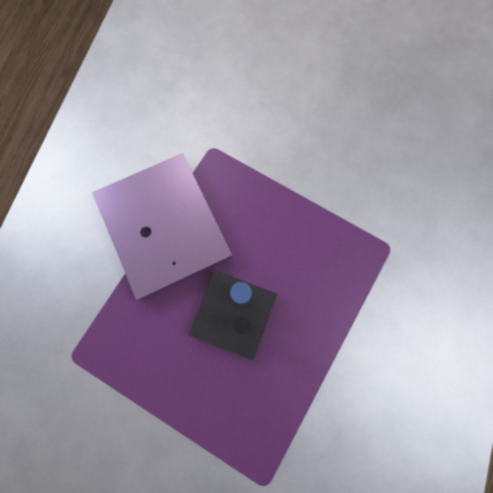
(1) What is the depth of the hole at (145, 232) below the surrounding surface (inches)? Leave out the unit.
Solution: 0.7
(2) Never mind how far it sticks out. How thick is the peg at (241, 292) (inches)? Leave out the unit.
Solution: 0.8
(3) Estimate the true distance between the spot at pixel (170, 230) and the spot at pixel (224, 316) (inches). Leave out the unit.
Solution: 4.6
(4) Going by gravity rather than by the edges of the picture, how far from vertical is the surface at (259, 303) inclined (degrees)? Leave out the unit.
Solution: 90
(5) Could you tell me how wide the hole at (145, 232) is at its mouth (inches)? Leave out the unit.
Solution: 0.5
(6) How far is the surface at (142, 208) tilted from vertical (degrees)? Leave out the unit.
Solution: 90
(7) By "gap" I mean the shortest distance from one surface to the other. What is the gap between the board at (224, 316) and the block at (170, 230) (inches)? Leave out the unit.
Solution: 0.2
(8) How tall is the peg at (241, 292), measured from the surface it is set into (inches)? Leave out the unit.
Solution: 1.8
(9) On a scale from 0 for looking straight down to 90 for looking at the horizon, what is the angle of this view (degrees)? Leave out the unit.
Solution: 12
